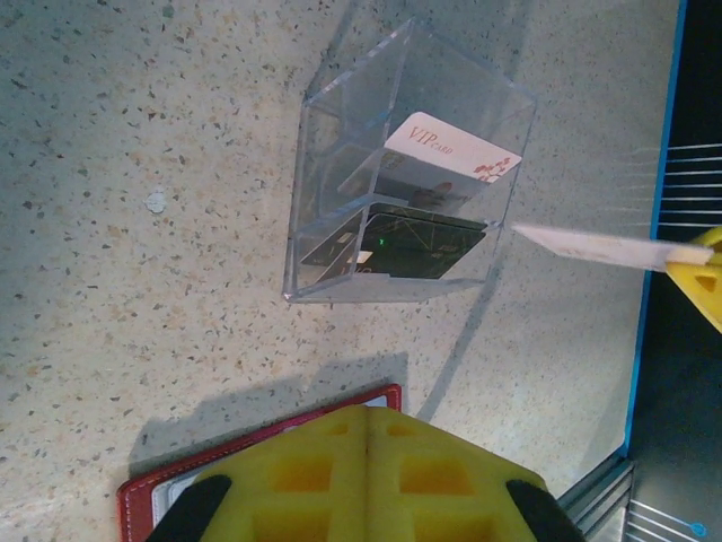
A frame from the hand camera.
Query: Please determine how far apart the surface at (340, 108) and the surface at (32, 261) are. Answer in cm. A rough figure will do. Digits only.
Result: 13
Query: Please determine how far apart the surface at (51, 333) and the surface at (298, 95) are. Answer in cm. A rough figure will do. Digits only.
Result: 14
Query: Please determine how far apart the surface at (377, 98) and the surface at (218, 400) are. Answer in cm. A rough figure will do. Digits only.
Result: 15
Query: How much farther from the viewer is the surface at (298, 95) than the surface at (32, 261) in cm? A rough figure will do. Digits only.
Result: 6
